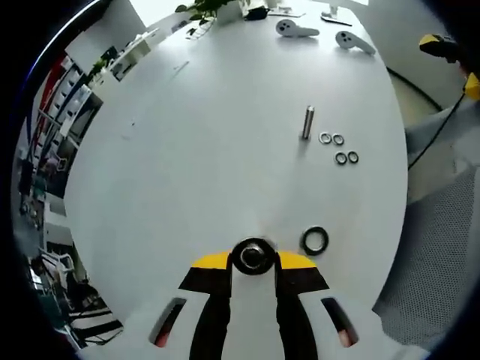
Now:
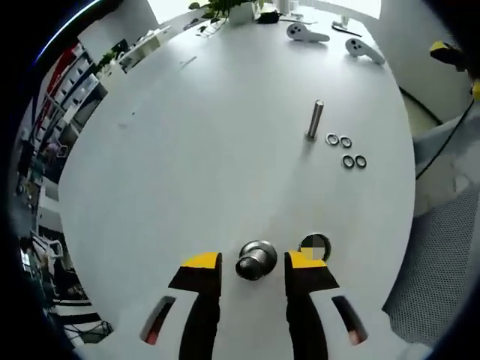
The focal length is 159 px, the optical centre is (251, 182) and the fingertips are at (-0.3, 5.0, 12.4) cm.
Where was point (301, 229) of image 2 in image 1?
[301, 223]
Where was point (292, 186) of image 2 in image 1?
[291, 185]
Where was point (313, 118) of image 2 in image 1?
[306, 123]
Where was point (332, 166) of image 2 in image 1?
[326, 163]
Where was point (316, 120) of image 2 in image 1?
[309, 124]
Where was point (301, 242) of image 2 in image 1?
[301, 235]
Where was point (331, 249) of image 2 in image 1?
[329, 241]
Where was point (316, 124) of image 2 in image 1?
[308, 127]
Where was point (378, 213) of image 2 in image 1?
[370, 205]
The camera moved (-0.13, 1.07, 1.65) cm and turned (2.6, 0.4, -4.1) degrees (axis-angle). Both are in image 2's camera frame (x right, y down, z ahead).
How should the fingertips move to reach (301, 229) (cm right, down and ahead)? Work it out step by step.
Same point in image 1: (301, 223)
Lens distortion: small
Without the rotation = (301, 223) rotated by (-2.6, -0.4, 4.1) degrees = (297, 234)
Disparity in y = 234 - 229 = 5 px, too small to triangulate
Depth by eye ≈ 15.5 cm
Right of the camera ≈ 5.3 cm
Down from the camera ≈ 4.8 cm
Offset = (right, down, depth) - fingertips = (5.3, 4.8, 15.5) - (-0.3, 5.0, 12.4) = (5.6, -0.2, 3.1) cm
Is that point where the fingertips would close? no
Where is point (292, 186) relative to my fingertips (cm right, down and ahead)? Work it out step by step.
Same point in image 1: (291, 185)
Lens distortion: small
Without the rotation = (291, 185) rotated by (-2.6, -0.4, 4.1) degrees = (289, 195)
Disparity in y = 195 - 186 = 9 px, too small to triangulate
Depth by eye ≈ 17.3 cm
Right of the camera = (x - centre x) * depth / focal length = (292 - 251) * 17.3 / 159 = 4.5 cm
Down from the camera = (y - centre y) * depth / focal length = (186 - 182) * 17.3 / 159 = 0.4 cm
Offset = (right, down, depth) - fingertips = (4.5, 0.4, 17.3) - (-0.3, 5.0, 12.4) = (4.8, -4.6, 4.9) cm
Is that point where the fingertips would close? no
